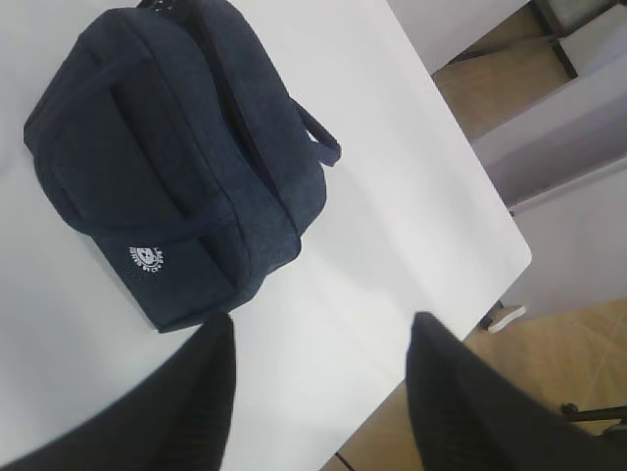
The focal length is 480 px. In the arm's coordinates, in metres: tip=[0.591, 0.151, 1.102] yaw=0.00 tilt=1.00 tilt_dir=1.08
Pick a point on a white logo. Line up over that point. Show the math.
White logo: pixel (148, 259)
Where the gripper would land: (50, 424)
Gap right in the image ≈ 0.027 m
Gap up in the image ≈ 0.112 m
Image right, in the arm's axes = (cos(yaw), sin(yaw)) = (cos(0.00), sin(0.00)) = (1.000, 0.000)
Image up, in the arm's axes = (-sin(yaw), cos(yaw)) = (0.000, 1.000)
Move = gap right × image right + gap up × image up = 0.027 × (1.000, 0.000) + 0.112 × (0.000, 1.000) = (0.027, 0.112) m
New position = tip + move = (0.591, 0.151) + (0.027, 0.112) = (0.618, 0.263) m
Distance to move = √(0.027² + 0.112²) = 0.115 m
Lined up already (within 0.02 m)? 0.115 ≥ 0.02, so no
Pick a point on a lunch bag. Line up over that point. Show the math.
Lunch bag: pixel (168, 158)
Where the gripper would land: (50, 424)
Gap right in the image ≈ 0.005 m
Gap up in the image ≈ 0.154 m
Image right, in the arm's axes = (cos(yaw), sin(yaw)) = (cos(0.00), sin(0.00)) = (1.000, 0.000)
Image up, in the arm's axes = (-sin(yaw), cos(yaw)) = (0.000, 1.000)
Move = gap right × image right + gap up × image up = 0.005 × (1.000, 0.000) + 0.154 × (0.000, 1.000) = (0.005, 0.154) m
New position = tip + move = (0.591, 0.151) + (0.005, 0.154) = (0.596, 0.305) m
Distance to move = √(0.005² + 0.154²) = 0.154 m
Lined up already (within 0.02 m)? 0.154 ≥ 0.02, so no
